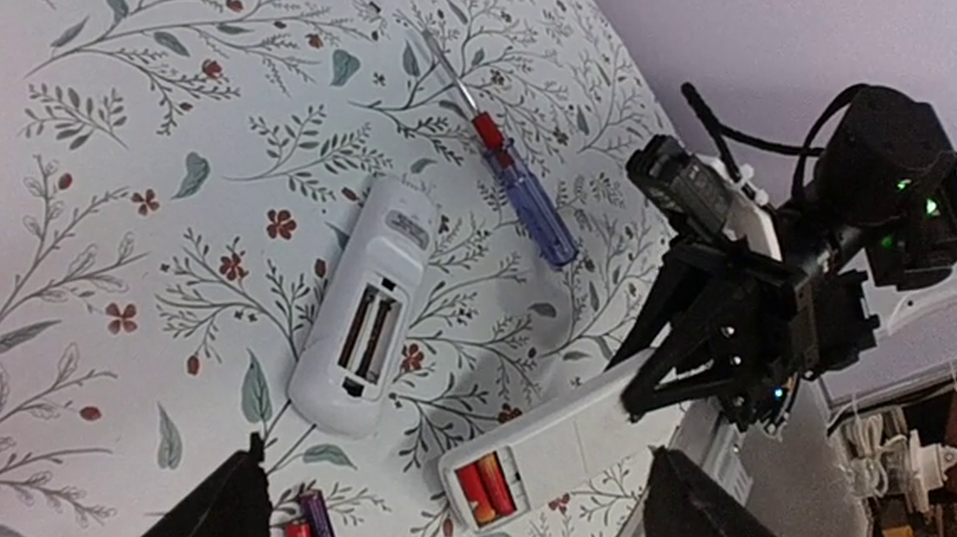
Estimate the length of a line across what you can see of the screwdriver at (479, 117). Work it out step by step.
True span ≈ 19.7 cm
Opposite edges: (428, 31), (567, 263)
Span in the image = √((567 − 428)² + (263 − 31)²) = 270 px
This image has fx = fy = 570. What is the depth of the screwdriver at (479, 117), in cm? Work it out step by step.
Depth = focal length × true span / span in the image = 570 × 19.7 / 270 = 41.6 cm
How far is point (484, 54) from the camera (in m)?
0.46
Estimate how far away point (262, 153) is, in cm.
28.3
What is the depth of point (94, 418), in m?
0.18
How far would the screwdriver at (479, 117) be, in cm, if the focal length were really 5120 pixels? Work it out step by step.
Depth = focal length × true span / span in the image = 5120 × 19.7 / 270 = 373.6 cm
